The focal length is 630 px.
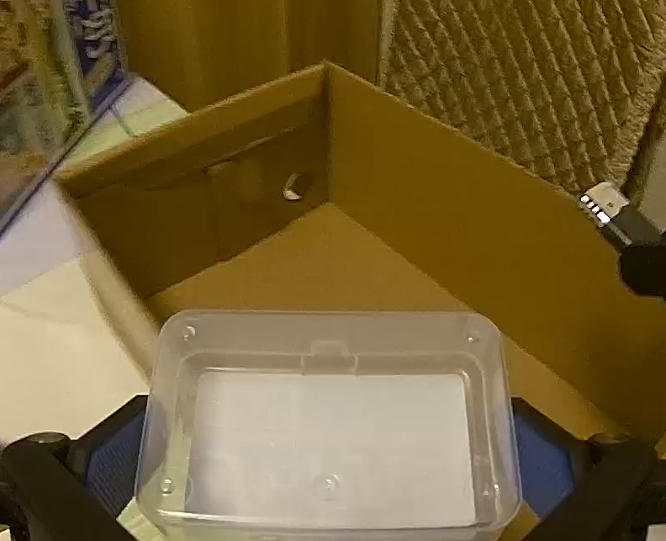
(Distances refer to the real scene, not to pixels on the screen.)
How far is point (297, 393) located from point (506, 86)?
73.9 centimetres

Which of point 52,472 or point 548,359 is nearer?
point 52,472

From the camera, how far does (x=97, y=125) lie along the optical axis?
2.041 feet

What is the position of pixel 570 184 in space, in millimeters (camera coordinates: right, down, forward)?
(305, -109, 763)

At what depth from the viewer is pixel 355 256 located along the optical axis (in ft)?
1.584

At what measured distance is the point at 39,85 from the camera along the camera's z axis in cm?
51.4

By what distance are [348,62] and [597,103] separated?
45.4cm

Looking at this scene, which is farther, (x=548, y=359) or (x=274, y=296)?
(x=274, y=296)

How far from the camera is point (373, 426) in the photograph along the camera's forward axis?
13.8 centimetres

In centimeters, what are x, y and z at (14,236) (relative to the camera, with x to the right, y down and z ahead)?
(-27.8, -2.8, 50.0)

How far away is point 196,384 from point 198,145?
28.2 centimetres

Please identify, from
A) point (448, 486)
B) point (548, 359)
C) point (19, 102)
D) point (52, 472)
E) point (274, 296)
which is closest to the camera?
point (52, 472)

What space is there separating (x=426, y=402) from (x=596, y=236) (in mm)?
221

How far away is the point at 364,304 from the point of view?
44.8 centimetres

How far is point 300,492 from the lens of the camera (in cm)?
12.8

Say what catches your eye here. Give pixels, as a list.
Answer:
- clear plastic case (328, 432)

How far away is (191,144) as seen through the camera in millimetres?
394

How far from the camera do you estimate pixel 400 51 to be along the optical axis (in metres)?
0.895
